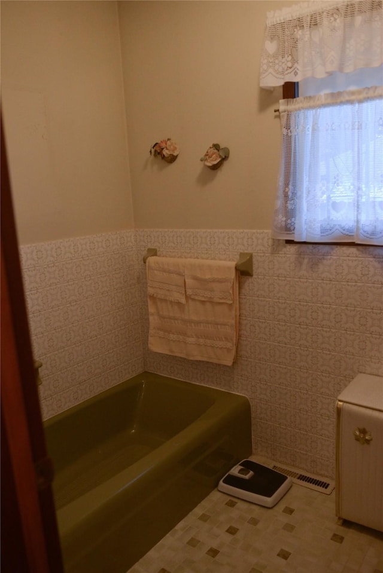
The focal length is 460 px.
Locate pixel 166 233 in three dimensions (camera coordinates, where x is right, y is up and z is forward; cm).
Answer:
(-15, 31, 266)

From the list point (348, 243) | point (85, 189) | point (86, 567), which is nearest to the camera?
point (86, 567)

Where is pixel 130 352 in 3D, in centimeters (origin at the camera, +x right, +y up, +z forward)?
(-38, -41, 282)

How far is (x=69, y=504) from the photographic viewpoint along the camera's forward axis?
68.7 inches

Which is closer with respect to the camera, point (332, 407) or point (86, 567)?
point (86, 567)

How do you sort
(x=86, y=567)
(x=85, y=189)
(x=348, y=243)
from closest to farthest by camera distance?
(x=86, y=567), (x=348, y=243), (x=85, y=189)

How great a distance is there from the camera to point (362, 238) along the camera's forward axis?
192cm

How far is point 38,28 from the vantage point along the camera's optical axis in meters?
2.15

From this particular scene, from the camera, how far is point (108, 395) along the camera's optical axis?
2602 millimetres

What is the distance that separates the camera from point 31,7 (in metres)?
2.12

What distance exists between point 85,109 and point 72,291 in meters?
0.97

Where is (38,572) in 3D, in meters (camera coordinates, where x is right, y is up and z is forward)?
(-0.26, -0.48, 0.76)

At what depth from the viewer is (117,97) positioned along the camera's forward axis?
261cm

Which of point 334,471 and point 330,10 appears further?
point 334,471

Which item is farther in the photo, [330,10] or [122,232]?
[122,232]

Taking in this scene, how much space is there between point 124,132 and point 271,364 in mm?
1572

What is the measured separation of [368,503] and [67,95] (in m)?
2.36

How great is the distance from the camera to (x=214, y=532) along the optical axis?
2012mm

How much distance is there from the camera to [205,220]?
248cm

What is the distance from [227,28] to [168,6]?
394mm

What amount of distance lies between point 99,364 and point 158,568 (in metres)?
1.11

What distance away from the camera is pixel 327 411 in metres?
2.25

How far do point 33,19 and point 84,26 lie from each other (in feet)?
1.04
